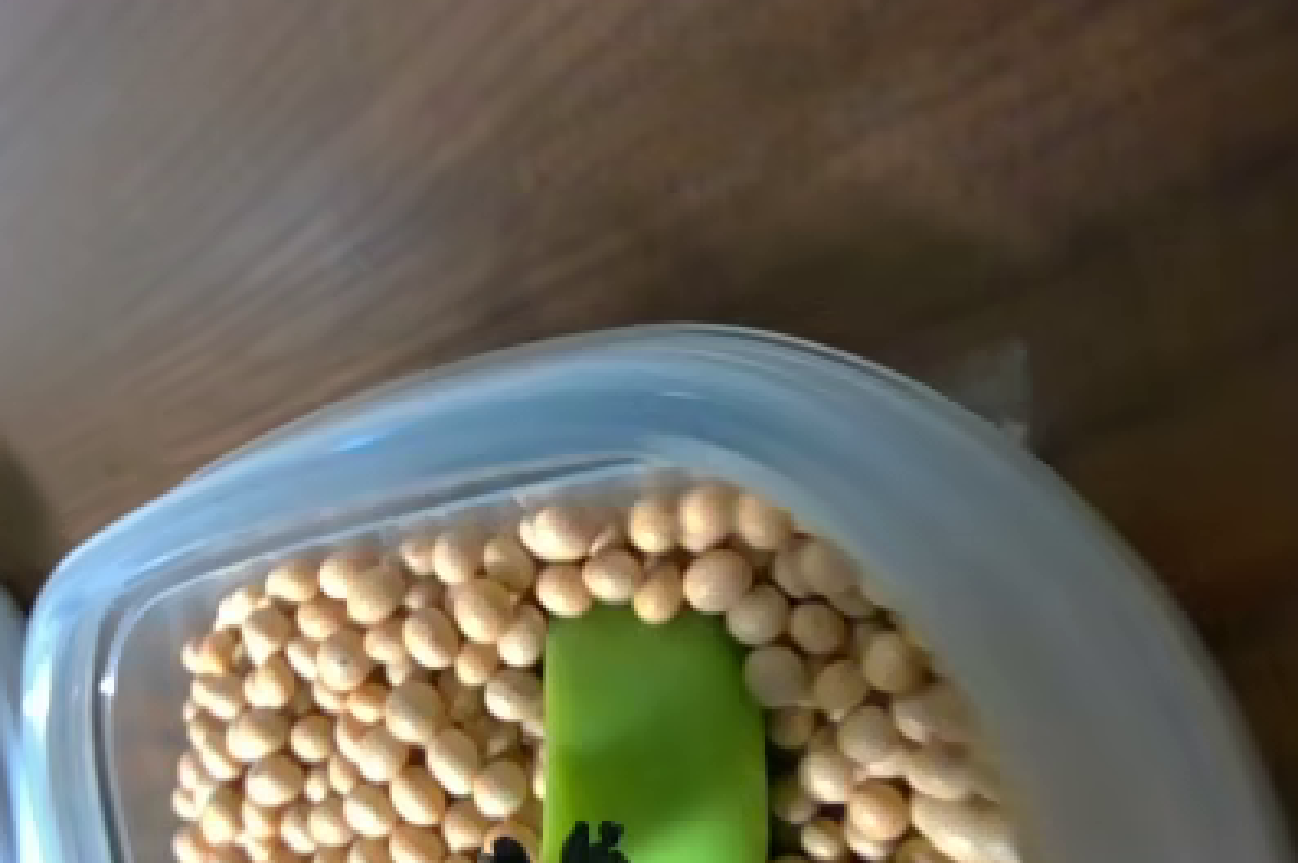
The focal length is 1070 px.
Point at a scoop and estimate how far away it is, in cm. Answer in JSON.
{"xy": [655, 769], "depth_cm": 10.8}
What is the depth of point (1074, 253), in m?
0.12
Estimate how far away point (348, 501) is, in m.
0.11
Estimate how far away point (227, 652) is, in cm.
15.5
